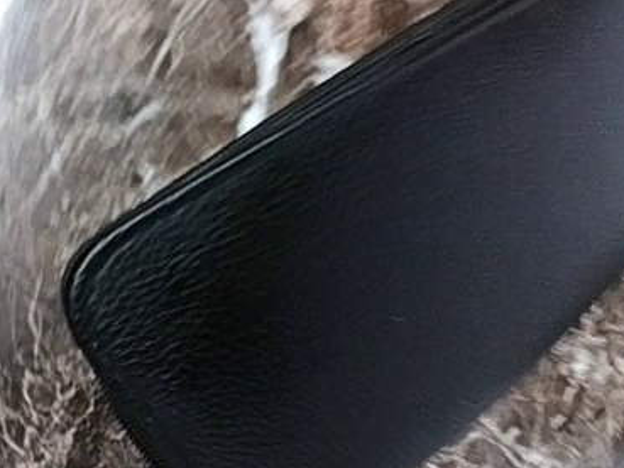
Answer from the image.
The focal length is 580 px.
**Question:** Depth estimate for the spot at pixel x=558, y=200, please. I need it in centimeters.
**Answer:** It's 15.2cm away.

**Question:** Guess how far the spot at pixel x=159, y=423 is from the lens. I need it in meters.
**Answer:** Looks like 0.118m.

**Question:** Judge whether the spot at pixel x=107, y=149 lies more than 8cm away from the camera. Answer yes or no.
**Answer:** Yes

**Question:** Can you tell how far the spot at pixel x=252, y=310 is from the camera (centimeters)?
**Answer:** Roughly 12.2cm.

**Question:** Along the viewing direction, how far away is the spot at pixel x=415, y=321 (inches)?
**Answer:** It's 5.5in away.

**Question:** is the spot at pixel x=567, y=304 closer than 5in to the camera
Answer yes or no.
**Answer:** No

